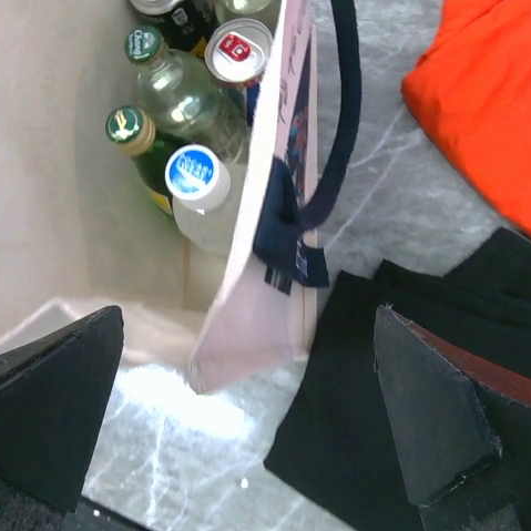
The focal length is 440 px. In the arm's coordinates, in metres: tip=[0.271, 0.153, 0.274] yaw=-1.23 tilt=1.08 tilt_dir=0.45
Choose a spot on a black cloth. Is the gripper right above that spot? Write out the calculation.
Black cloth: at (510, 313)
Where the gripper would land: (318, 337)
Offset right in the picture ≈ 0.151 m
Offset up in the picture ≈ 0.016 m
Picture right, in the arm's axes = (cos(yaw), sin(yaw)) = (cos(-1.23), sin(-1.23)) = (0.334, -0.942)
Picture up, in the arm's axes = (-sin(yaw), cos(yaw)) = (0.942, 0.334)
Move = offset right × picture right + offset up × picture up = 0.151 × (0.334, -0.942) + 0.016 × (0.942, 0.334) = (0.066, -0.137) m
Goal = tip + move = (0.271, 0.153) + (0.066, -0.137) = (0.337, 0.016) m
Length of the move = √(0.066² + (-0.137)²) = 0.152 m
Lined up (within 0.02 m)? 0.152 ≥ 0.02, so no
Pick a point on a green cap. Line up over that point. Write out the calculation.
Green cap: at (143, 43)
Where the gripper would land: (318, 337)
Offset right in the picture ≈ -0.096 m
Offset up in the picture ≈ 0.191 m
Picture right, in the arm's axes = (cos(yaw), sin(yaw)) = (cos(-1.23), sin(-1.23)) = (0.334, -0.942)
Picture up, in the arm's axes = (-sin(yaw), cos(yaw)) = (0.942, 0.334)
Move = offset right × picture right + offset up × picture up = -0.096 × (0.334, -0.942) + 0.191 × (0.942, 0.334) = (0.148, 0.154) m
Goal = tip + move = (0.271, 0.153) + (0.148, 0.154) = (0.419, 0.307) m
Length of the move = √(0.148² + 0.154²) = 0.214 m
Lined up to begin with (within 0.02 m)? 0.214 ≥ 0.02, so no
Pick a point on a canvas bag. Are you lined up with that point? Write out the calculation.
Canvas bag: at (37, 230)
Where the gripper would land: (318, 337)
Offset right in the picture ≈ -0.145 m
Offset up in the picture ≈ 0.059 m
Picture right, in the arm's axes = (cos(yaw), sin(yaw)) = (cos(-1.23), sin(-1.23)) = (0.334, -0.942)
Picture up, in the arm's axes = (-sin(yaw), cos(yaw)) = (0.942, 0.334)
Move = offset right × picture right + offset up × picture up = -0.145 × (0.334, -0.942) + 0.059 × (0.942, 0.334) = (0.007, 0.156) m
Goal = tip + move = (0.271, 0.153) + (0.007, 0.156) = (0.278, 0.309) m
Length of the move = √(0.007² + 0.156²) = 0.156 m
Lined up (within 0.02 m)? 0.156 ≥ 0.02, so no
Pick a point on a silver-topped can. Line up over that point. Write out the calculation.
Silver-topped can: at (238, 49)
Where the gripper would land: (318, 337)
Offset right in the picture ≈ -0.040 m
Offset up in the picture ≈ 0.204 m
Picture right, in the arm's axes = (cos(yaw), sin(yaw)) = (cos(-1.23), sin(-1.23)) = (0.334, -0.942)
Picture up, in the arm's axes = (-sin(yaw), cos(yaw)) = (0.942, 0.334)
Move = offset right × picture right + offset up × picture up = -0.040 × (0.334, -0.942) + 0.204 × (0.942, 0.334) = (0.179, 0.106) m
Goal = tip + move = (0.271, 0.153) + (0.179, 0.106) = (0.450, 0.259) m
Length of the move = √(0.179² + 0.106²) = 0.208 m
Lined up to begin with (within 0.02 m)? 0.208 ≥ 0.02, so no
